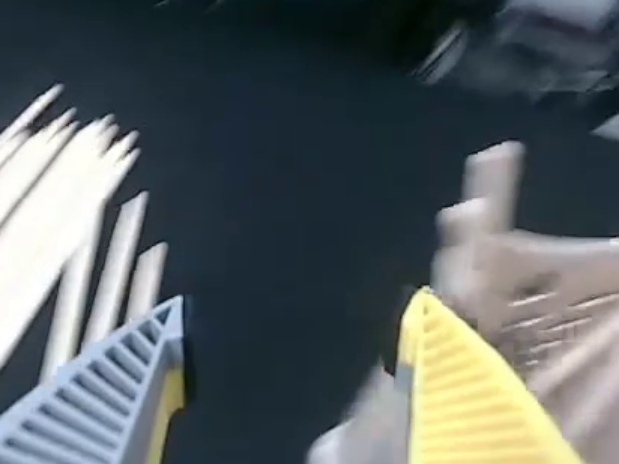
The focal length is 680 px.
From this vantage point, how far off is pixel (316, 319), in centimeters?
33.1 cm from the camera.
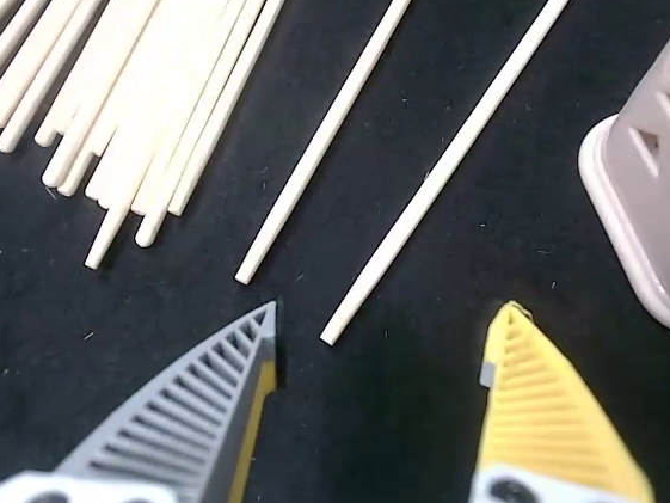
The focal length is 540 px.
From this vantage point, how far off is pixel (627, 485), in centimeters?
7.5 cm from the camera.
